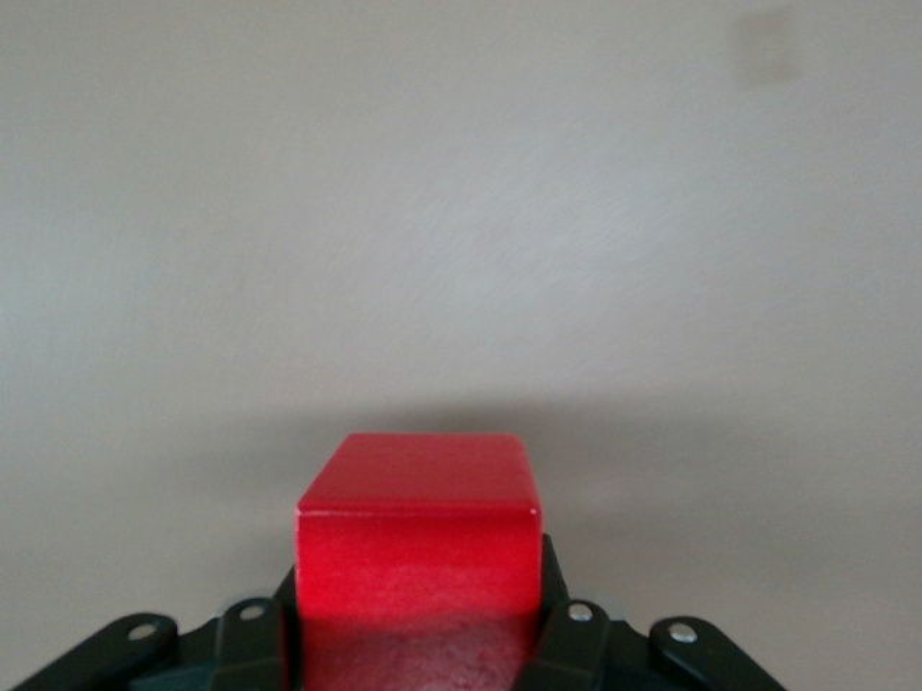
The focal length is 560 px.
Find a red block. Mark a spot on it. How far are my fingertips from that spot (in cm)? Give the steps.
Where the fingertips would meet: at (430, 562), depth ≈ 16.4 cm
Red block: at (418, 526), depth ≈ 11.1 cm
Ahead = object depth - fingertip depth = 11.1 - 16.4 = -5.3 cm
Right of the fingertips ≈ 0.1 cm
Down from the fingertips ≈ -2.7 cm
Total distance = sqrt(ahead^2 + right^2 + down^2) = sqrt((-5.3)^2 + 0.1^2 + (-2.7)^2) = 5.9 cm
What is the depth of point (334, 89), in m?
0.23
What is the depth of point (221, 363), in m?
0.24
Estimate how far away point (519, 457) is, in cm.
14.7
